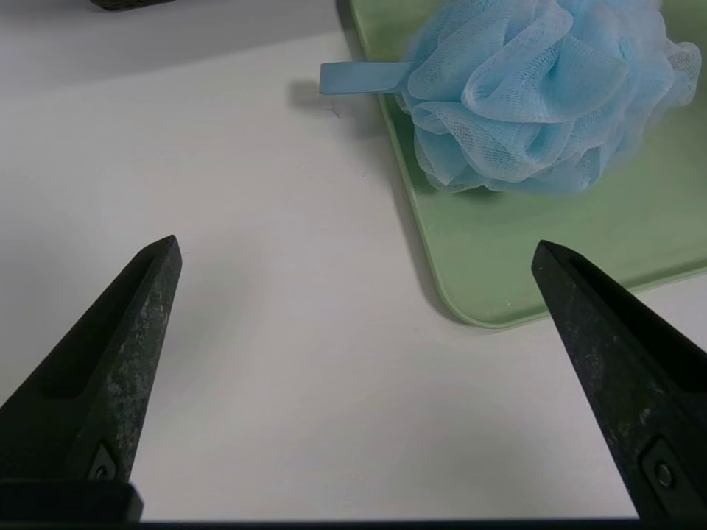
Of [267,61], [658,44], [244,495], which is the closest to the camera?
[658,44]

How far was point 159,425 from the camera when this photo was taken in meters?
0.269

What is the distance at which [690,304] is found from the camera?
1.053 ft

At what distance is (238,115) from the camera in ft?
1.025

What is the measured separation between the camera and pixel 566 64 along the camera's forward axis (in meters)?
0.220

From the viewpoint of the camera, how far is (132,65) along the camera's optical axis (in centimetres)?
31.1

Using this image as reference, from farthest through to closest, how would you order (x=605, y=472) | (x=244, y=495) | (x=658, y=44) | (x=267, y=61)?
(x=267, y=61) > (x=605, y=472) > (x=244, y=495) > (x=658, y=44)

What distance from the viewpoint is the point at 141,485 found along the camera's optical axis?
261 mm

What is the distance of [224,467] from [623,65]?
0.282 metres

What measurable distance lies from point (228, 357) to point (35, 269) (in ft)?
0.432

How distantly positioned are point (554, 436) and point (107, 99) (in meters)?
0.357

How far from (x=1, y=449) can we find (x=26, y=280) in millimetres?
263

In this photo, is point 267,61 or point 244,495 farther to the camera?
point 267,61

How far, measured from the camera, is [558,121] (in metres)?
0.227

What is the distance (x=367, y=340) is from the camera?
29.3 centimetres

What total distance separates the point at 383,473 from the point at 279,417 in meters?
0.069

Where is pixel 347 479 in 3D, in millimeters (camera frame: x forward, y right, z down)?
(275, -4, 125)

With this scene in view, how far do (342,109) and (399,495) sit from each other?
245 millimetres

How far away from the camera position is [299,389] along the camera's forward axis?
0.925ft

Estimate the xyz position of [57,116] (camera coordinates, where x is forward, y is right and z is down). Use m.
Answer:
(0.298, -0.195, -0.098)

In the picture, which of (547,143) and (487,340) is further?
(487,340)

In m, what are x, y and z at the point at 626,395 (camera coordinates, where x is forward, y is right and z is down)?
(0.089, 0.049, 0.024)

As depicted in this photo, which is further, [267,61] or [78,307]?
[267,61]
